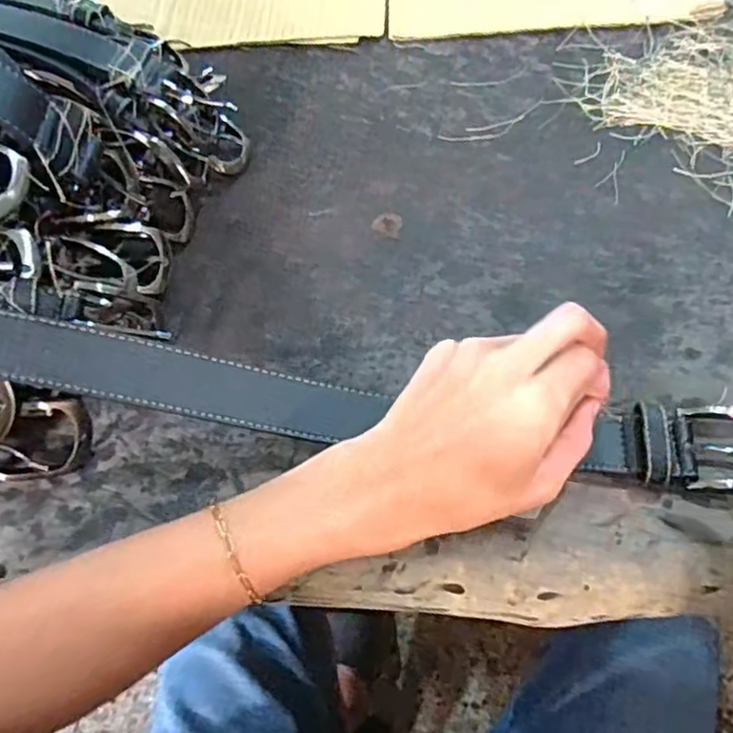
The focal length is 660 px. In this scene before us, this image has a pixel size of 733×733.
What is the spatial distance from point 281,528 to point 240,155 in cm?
28.2

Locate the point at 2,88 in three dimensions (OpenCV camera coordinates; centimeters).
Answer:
(-19.3, -14.8, 34.7)

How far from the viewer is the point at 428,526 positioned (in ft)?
0.980

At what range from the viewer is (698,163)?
1.399 ft

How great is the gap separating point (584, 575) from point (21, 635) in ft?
0.821

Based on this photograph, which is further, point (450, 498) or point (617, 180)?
point (617, 180)

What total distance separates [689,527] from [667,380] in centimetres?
8.1

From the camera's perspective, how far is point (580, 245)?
0.407m

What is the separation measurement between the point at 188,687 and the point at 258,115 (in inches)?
18.02

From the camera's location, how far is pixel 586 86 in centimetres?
47.2

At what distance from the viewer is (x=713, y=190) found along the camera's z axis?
41.5 centimetres

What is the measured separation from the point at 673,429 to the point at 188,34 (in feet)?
1.565

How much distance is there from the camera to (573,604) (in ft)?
1.098

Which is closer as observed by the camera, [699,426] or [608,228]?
[699,426]

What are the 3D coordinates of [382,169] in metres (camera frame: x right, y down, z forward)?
(0.011, -0.138, 0.452)

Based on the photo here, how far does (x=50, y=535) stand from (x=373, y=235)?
0.251 meters

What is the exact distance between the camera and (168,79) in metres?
0.406

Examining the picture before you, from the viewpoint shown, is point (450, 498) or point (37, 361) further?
point (37, 361)

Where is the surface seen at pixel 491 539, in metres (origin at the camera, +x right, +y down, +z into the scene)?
(0.062, 0.085, 0.328)

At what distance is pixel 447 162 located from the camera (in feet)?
1.474

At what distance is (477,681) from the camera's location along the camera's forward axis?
994mm

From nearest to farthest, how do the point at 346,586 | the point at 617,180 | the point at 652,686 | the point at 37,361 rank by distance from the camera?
the point at 346,586
the point at 37,361
the point at 617,180
the point at 652,686

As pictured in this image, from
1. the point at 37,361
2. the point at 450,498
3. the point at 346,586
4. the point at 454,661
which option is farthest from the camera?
the point at 454,661
